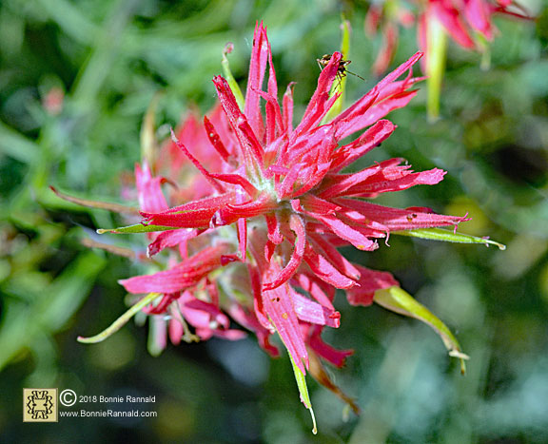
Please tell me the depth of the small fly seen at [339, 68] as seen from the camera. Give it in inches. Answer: ~5.3 in
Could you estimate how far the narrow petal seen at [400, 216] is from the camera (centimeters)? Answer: ~13.2 cm
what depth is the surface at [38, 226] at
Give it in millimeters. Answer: ~178 mm
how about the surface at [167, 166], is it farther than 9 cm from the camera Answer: Yes
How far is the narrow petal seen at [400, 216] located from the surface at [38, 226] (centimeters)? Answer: ~8.7 cm
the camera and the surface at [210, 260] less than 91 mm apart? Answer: No
